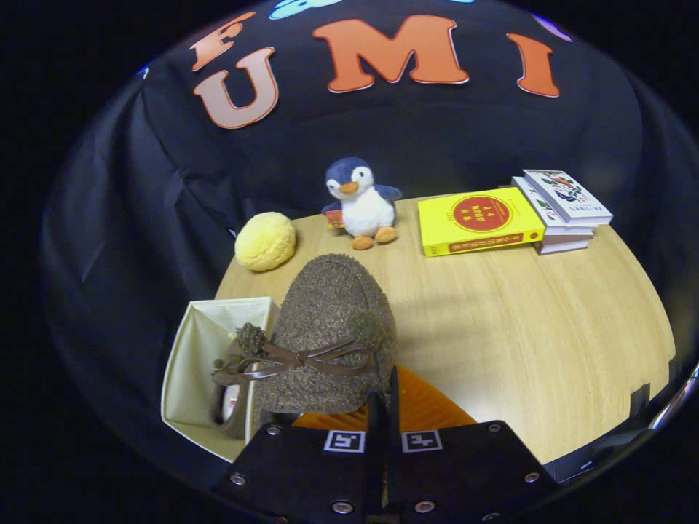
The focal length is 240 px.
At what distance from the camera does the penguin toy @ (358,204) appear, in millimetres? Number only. 507
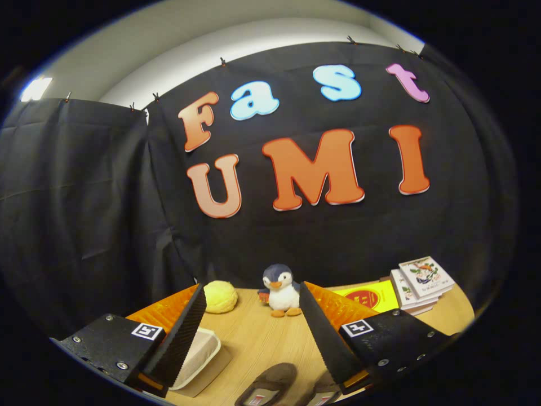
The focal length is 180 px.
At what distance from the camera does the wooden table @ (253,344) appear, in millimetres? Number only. 398
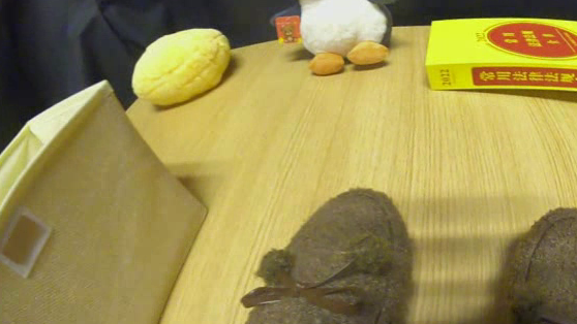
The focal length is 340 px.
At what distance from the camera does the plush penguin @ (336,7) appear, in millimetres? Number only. 414
